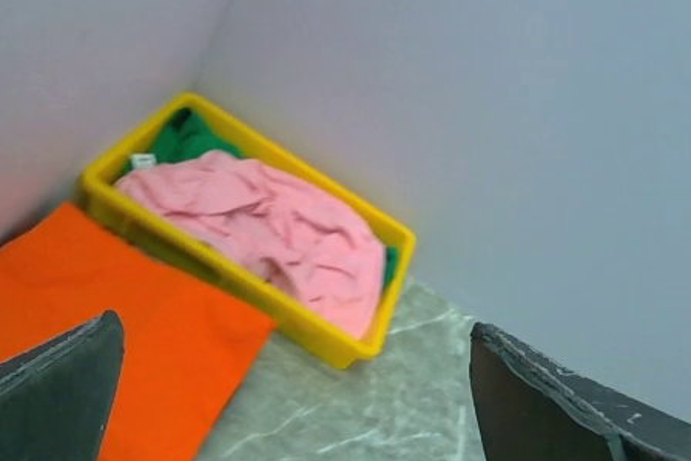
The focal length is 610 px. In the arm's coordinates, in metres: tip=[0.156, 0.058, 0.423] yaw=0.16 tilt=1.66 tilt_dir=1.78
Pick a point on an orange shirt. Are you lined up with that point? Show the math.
Orange shirt: at (167, 366)
Spot straight below the gripper: below the image
Error right in the image ≈ 0.028 m
Error up in the image ≈ 0.214 m
Image right, in the arm's axes = (cos(yaw), sin(yaw)) = (cos(0.16), sin(0.16)) = (0.987, 0.159)
Image up, in the arm's axes = (-sin(yaw), cos(yaw)) = (-0.159, 0.987)
Move = error right * image right + error up * image up = 0.028 * (0.987, 0.159) + 0.214 * (-0.159, 0.987) = (-0.006, 0.216) m
Target = tip + move = (0.156, 0.058) + (-0.006, 0.216) = (0.150, 0.274) m
Distance to move = sqrt((-0.006)^2 + 0.216^2) = 0.216 m
Lined up (within 0.02 m)? 0.216 >= 0.02, so no
